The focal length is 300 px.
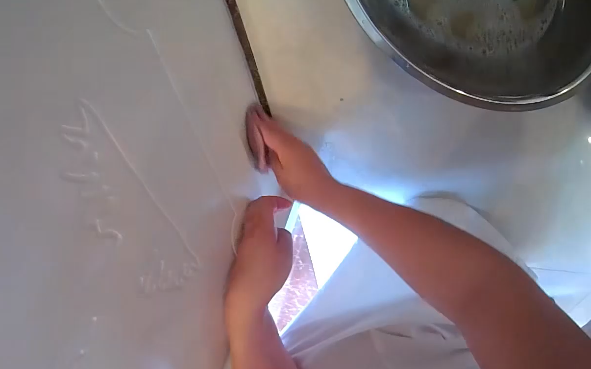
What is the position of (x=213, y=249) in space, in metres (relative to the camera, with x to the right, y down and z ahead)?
(-0.084, 0.066, 0.297)

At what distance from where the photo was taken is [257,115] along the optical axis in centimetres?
39.7

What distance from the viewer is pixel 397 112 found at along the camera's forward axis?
383mm

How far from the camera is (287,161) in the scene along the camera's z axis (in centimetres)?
36.7

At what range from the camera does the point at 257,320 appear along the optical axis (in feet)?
0.961

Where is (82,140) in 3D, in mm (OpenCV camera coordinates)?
(-127, -32, 148)

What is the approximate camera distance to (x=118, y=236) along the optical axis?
18.0cm

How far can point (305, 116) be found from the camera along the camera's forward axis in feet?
1.372

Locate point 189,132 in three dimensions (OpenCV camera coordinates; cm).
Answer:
(-9.3, -4.8, 25.5)

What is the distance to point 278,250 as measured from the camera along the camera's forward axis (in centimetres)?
31.0

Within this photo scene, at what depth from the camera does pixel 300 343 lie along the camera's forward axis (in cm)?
36.7

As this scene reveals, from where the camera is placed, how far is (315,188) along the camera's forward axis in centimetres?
35.4
